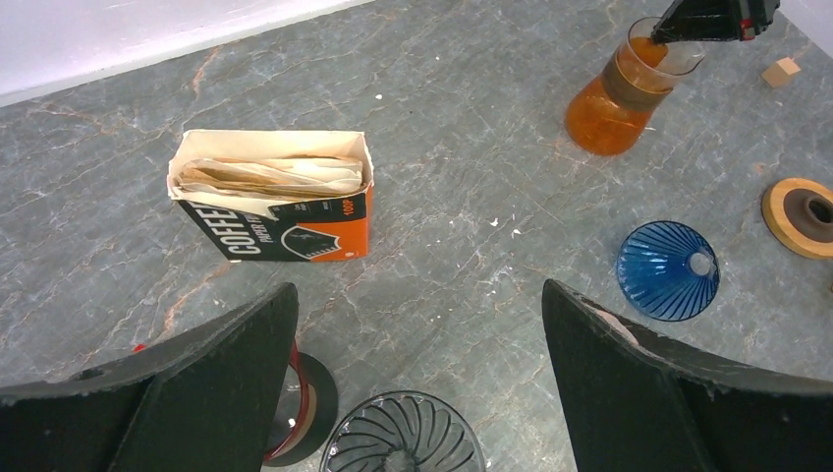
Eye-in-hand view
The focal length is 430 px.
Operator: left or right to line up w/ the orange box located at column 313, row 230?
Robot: left
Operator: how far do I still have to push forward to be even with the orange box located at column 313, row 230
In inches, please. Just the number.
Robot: 5.6
